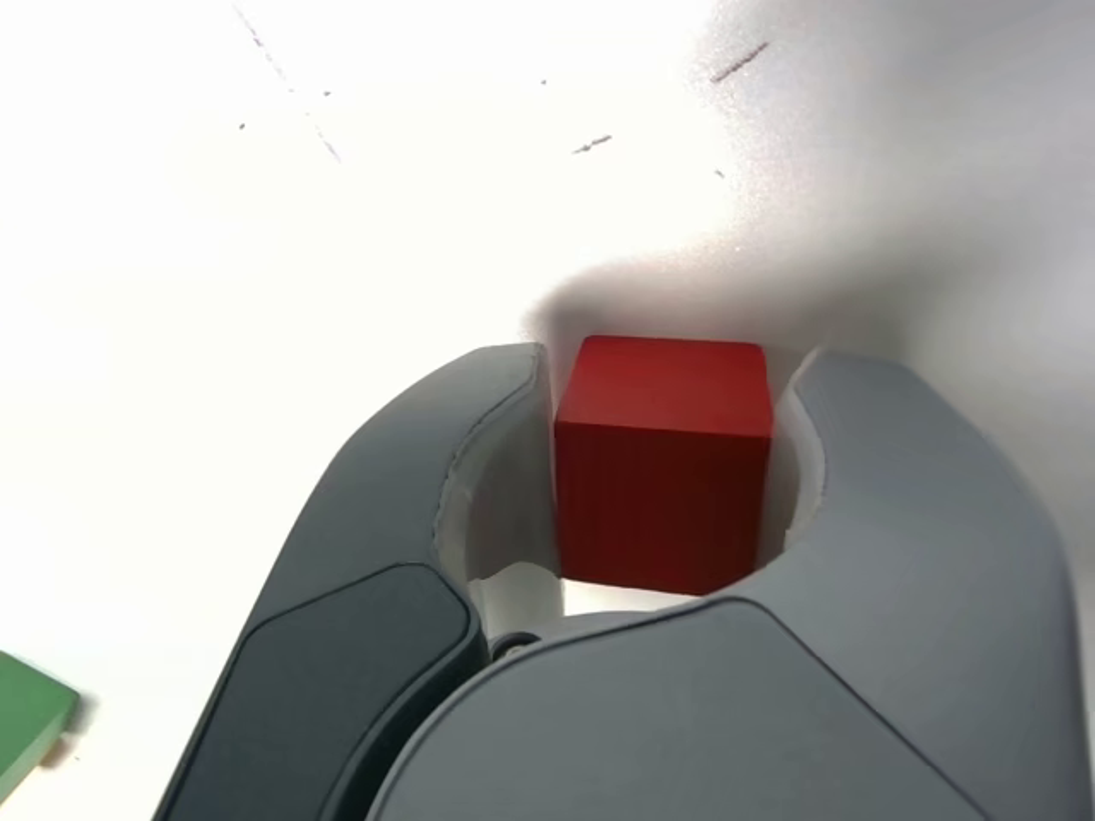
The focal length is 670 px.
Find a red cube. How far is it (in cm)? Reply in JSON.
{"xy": [664, 462], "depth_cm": 11.4}
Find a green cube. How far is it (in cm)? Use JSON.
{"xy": [28, 719], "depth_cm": 27.6}
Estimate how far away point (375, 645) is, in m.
0.07
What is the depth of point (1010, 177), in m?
0.12
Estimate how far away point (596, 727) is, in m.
0.05
